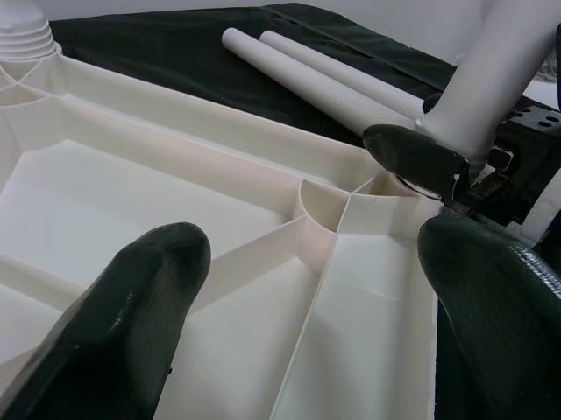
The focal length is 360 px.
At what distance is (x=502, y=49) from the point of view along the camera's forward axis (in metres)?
0.182

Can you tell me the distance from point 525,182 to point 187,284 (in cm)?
18.0

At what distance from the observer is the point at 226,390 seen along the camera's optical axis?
0.141 metres

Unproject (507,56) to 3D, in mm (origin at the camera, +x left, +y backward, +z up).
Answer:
(-118, -181, 78)

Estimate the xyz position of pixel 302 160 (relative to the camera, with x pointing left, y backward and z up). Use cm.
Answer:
(-1.6, -25.5, 3.3)

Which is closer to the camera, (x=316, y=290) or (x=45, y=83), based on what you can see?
(x=316, y=290)

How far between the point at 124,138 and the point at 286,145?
111 mm

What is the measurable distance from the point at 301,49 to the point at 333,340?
13.14 inches

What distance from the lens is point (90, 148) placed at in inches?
9.94

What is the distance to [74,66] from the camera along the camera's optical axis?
265mm

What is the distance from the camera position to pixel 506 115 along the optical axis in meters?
0.193

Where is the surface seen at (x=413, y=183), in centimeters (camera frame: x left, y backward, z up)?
(-7.9, -21.0, 1.4)

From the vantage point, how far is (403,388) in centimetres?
14.5

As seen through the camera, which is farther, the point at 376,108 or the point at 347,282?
the point at 376,108

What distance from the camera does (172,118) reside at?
264mm

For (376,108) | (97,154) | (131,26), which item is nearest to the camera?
(97,154)

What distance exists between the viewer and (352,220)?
21.4 cm

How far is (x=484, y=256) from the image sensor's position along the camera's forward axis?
0.241ft

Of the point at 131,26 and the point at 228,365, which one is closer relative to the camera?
the point at 228,365

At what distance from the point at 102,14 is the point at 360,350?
0.460m

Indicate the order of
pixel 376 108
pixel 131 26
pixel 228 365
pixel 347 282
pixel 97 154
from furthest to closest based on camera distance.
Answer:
pixel 131 26 → pixel 376 108 → pixel 97 154 → pixel 347 282 → pixel 228 365

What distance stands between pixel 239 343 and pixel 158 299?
0.327 feet

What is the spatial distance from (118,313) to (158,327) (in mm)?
13
